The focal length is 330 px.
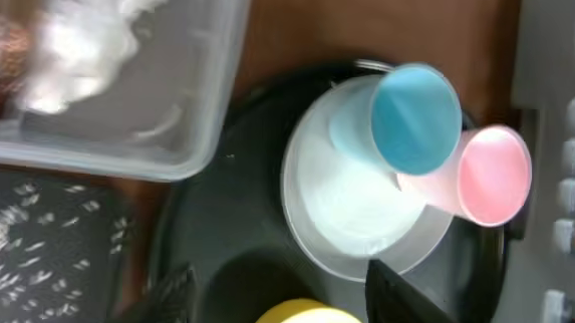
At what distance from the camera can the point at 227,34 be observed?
17.5 centimetres

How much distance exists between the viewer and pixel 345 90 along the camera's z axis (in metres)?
0.294

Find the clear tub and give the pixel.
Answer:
[163,150]

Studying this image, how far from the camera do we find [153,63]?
0.254 metres

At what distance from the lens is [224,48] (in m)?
0.175

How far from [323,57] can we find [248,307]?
0.778 feet

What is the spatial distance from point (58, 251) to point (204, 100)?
0.171m

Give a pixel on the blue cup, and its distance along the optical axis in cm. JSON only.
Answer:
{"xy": [418, 117], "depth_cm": 24.9}

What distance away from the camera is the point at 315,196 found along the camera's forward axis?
300 millimetres

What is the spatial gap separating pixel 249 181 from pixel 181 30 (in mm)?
135

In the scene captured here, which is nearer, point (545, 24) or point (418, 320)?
point (418, 320)

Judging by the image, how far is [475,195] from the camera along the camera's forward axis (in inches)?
9.99

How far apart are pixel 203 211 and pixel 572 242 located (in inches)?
13.62

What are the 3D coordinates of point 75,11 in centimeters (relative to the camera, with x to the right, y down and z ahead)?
(-13.5, -9.6, 20.5)

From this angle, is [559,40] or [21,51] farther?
[559,40]

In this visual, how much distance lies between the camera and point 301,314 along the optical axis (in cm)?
25.3

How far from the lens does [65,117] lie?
9.22 inches

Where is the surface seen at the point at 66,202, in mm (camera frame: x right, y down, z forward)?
(-165, 30, 239)

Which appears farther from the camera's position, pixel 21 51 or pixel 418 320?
pixel 21 51
